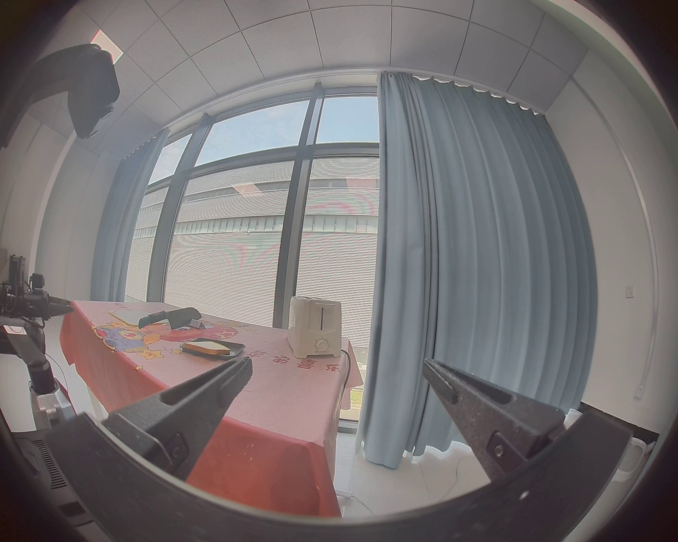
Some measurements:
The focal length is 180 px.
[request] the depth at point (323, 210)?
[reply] From the lens, point (323, 210) is about 118.0 centimetres away.
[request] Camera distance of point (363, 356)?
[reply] Along the camera's viewing axis, point (363, 356) is 103.0 centimetres out.
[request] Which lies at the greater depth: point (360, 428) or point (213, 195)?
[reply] When point (360, 428) and point (213, 195) are compared by camera distance, the farther is point (213, 195).
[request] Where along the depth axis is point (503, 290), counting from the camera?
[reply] As far as I can tell, point (503, 290) is 78.5 centimetres from the camera.
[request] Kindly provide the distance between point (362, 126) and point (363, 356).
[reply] A string stretched from point (362, 126) to point (363, 356) would measure 169.8 centimetres.
